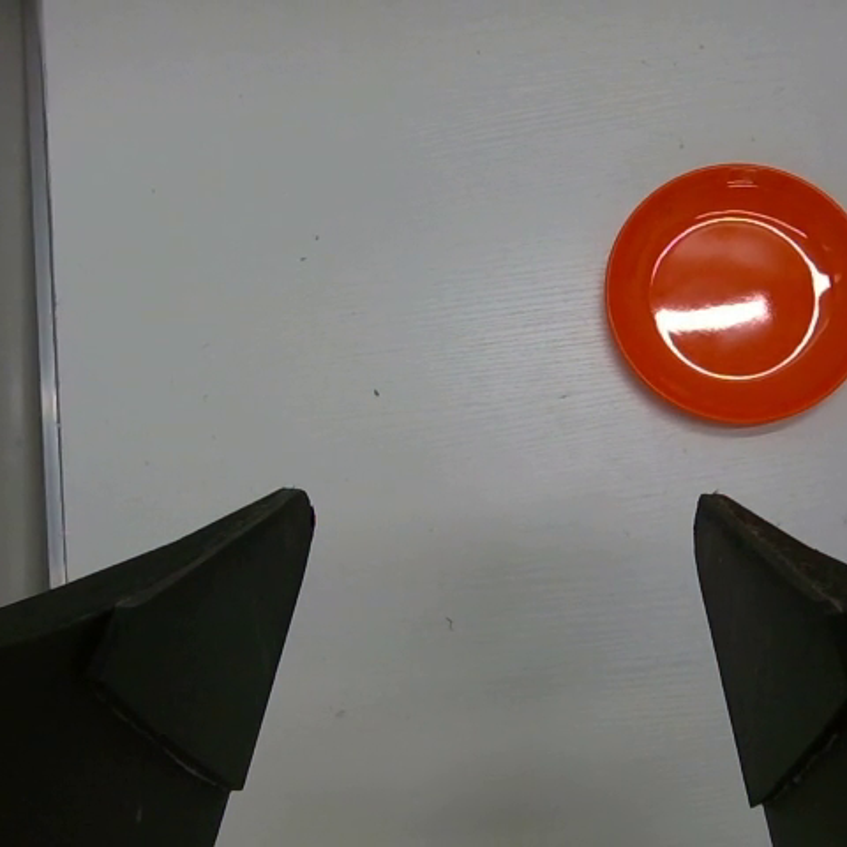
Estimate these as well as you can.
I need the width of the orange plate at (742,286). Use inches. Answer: Approximately 5.9 in.
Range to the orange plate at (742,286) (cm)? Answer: It's roughly 39.9 cm from the lens.
